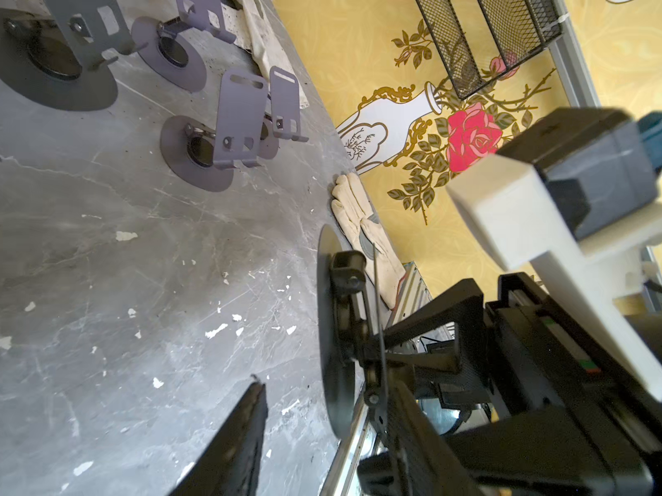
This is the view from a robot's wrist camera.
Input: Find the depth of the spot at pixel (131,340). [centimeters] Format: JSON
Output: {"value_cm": 20.3}
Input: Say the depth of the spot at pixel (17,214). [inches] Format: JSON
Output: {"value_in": 6.8}
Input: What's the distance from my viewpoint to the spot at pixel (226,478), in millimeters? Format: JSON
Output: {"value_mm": 63}
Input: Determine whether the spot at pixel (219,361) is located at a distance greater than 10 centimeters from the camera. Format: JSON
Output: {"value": true}
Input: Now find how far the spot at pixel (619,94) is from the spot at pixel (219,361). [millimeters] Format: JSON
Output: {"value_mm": 711}
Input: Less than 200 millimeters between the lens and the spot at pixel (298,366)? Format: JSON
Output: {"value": false}
